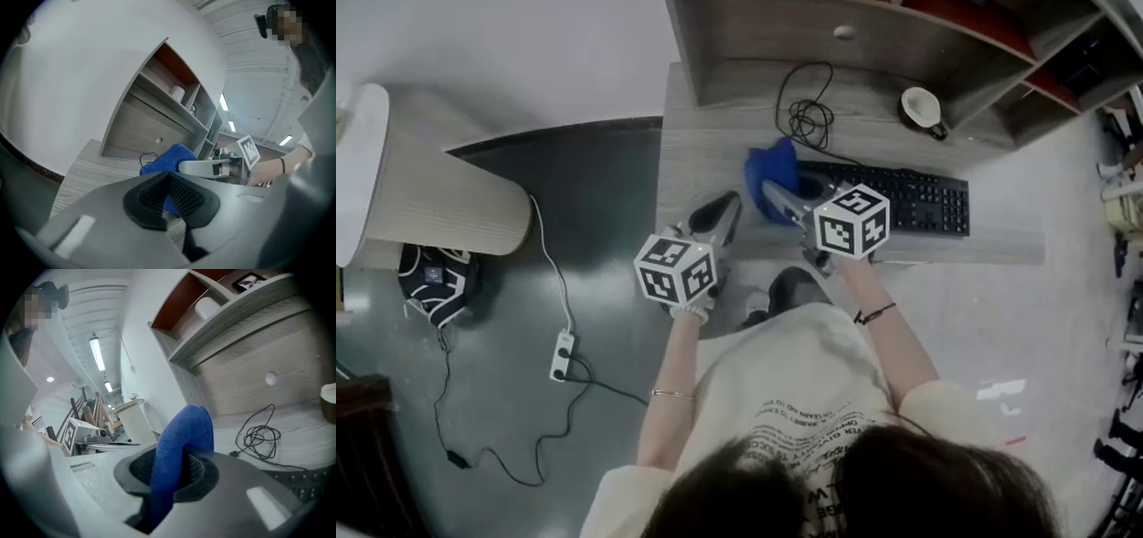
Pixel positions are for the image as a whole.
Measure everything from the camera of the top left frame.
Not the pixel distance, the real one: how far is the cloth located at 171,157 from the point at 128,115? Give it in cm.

34.1

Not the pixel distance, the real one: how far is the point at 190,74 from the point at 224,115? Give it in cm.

406.3

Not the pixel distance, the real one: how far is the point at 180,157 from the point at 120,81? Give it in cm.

43.7

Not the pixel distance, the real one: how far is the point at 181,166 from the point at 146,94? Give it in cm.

39.1

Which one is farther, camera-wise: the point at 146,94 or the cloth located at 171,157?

point at 146,94

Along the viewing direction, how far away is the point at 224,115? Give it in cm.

340.3

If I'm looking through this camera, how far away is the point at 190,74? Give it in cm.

39.0

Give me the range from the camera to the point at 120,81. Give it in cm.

31.9

